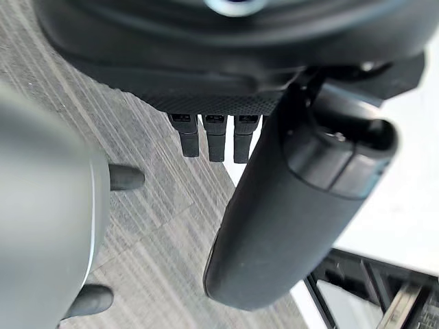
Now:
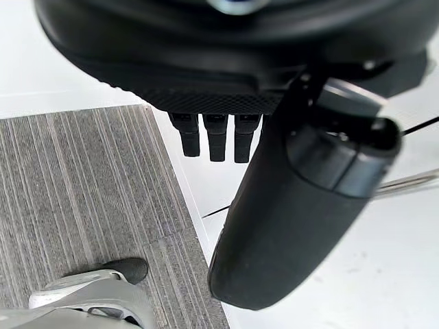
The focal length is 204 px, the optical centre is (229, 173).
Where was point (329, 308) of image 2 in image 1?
hidden
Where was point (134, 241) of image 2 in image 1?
[149, 136]
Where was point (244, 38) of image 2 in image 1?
on the gripper
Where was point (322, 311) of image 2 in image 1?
hidden
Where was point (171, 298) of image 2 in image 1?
[194, 181]
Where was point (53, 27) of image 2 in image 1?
on the gripper
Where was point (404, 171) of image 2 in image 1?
out of view
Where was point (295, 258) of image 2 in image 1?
on the gripper
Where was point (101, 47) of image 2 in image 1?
on the gripper
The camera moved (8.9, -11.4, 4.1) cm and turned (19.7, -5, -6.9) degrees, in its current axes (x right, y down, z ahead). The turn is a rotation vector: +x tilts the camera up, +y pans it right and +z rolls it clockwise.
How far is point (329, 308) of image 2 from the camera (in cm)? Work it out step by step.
In image 1: hidden, so can't triangulate
Estimated depth ≈ 22.5 cm
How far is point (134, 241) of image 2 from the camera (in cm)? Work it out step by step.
In image 1: (149, 136)
Lens distortion: small
With the camera's turn undone = (149, 136) rotated by (-19.7, 5, 6.9) degrees = (170, 199)
Disparity in y = 199 - 241 = -42 px
Pixels from centre = 199 - 173 = 26 px
Depth = (focal length * move down - pixels from centre * move ahead) / disparity = (204 * (-11.4) - 26 * 4.1) / (-42) = (-2325.6 - 106.6) / (-42) = -2432.2 / (-42) = 57.9 cm
